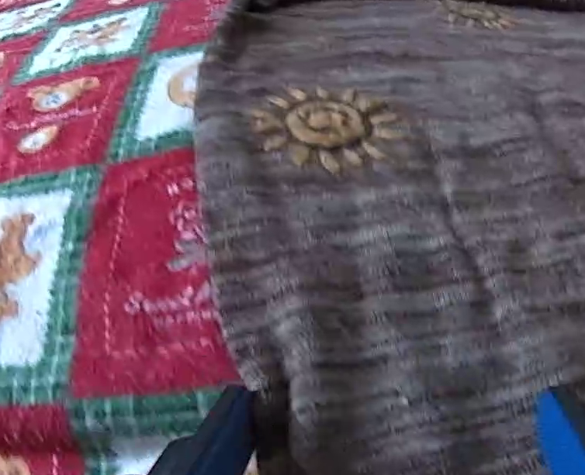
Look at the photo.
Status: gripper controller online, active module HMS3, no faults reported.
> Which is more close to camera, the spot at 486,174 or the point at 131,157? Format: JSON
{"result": "spot at 486,174"}
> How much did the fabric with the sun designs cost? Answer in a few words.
Can't tell from the photo.
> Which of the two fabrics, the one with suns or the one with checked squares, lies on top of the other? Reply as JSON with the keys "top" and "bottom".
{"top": "fabric with suns", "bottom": "fabric with checked squares"}
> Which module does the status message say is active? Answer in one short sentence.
The active module is HMS3.
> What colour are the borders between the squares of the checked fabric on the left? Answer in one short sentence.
The borders between the squares are green.
